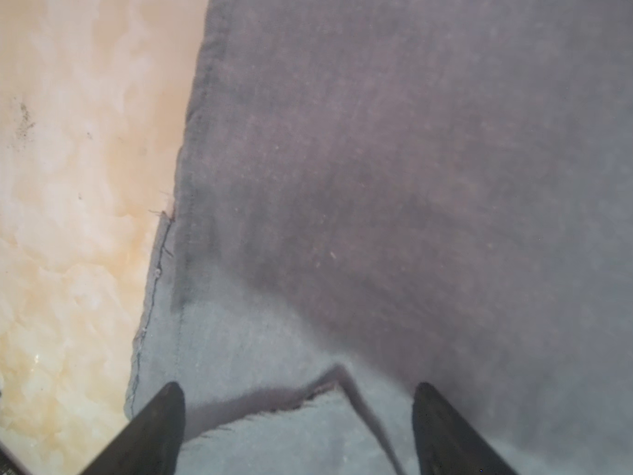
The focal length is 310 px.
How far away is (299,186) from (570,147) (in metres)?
0.074

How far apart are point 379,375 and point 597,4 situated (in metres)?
0.112

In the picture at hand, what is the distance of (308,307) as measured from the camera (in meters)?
0.112

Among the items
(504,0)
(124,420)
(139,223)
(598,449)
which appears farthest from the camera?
(124,420)

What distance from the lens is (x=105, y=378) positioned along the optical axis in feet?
0.510

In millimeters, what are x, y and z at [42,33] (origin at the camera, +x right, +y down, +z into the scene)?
(-111, -77, 114)

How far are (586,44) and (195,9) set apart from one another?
0.110 m

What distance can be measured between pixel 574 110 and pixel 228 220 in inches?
4.15

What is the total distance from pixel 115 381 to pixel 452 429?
157 millimetres

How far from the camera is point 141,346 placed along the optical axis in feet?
0.467

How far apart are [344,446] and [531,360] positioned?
72mm

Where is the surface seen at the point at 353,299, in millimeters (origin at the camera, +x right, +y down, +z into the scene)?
(12, 20, 108)

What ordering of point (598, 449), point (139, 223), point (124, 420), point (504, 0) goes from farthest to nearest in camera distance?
point (124, 420), point (139, 223), point (598, 449), point (504, 0)

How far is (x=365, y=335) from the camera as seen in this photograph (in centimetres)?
11.1

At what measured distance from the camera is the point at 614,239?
3.43 inches

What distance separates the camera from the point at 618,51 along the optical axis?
0.077 meters

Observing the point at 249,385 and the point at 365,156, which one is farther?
the point at 249,385

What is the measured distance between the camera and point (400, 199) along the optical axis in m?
0.097

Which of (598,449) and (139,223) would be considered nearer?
(598,449)

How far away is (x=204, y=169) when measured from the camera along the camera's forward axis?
0.365 feet

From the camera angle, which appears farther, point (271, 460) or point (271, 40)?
point (271, 460)

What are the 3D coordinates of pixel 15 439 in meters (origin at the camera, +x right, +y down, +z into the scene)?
(-0.196, 0.123, 0.192)

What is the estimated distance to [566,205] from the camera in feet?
0.288
